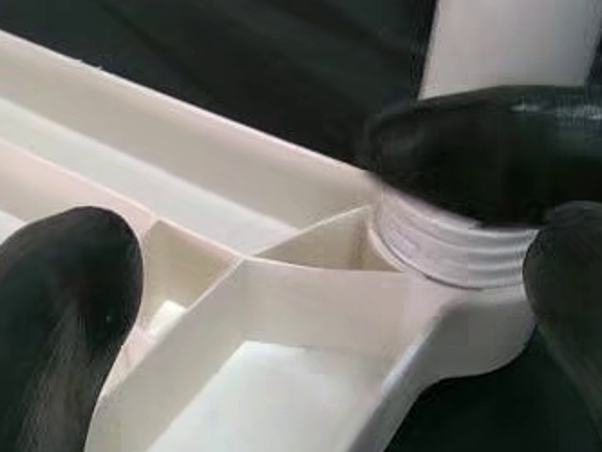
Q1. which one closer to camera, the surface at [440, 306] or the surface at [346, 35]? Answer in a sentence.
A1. Looking at the surface at [440, 306] and the surface at [346, 35], the camera sits closer to the surface at [440, 306].

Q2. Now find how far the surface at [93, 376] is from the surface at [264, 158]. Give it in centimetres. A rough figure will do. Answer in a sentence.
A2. The surface at [93, 376] lies at a distance from the surface at [264, 158] of about 17 centimetres.

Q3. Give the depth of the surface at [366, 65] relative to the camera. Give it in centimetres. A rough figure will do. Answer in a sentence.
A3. The distance from the camera to the surface at [366, 65] is 33 centimetres.

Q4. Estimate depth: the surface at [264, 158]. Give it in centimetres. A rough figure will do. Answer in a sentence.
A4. The camera sees the surface at [264, 158] at a depth of 25 centimetres.

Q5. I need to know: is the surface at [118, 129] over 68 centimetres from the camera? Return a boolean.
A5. false

